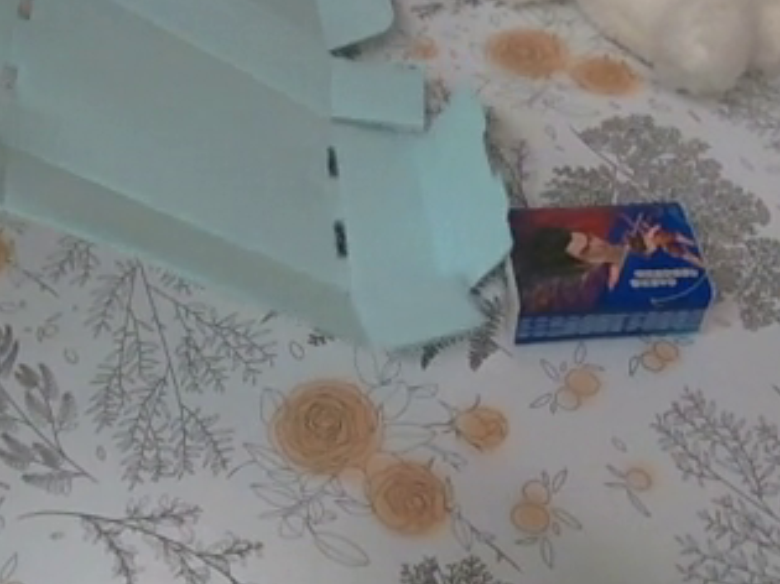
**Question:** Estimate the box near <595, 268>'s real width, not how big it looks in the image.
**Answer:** It measures about 7.2 centimetres.

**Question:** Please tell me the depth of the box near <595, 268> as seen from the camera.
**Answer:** That's 36.7 centimetres.

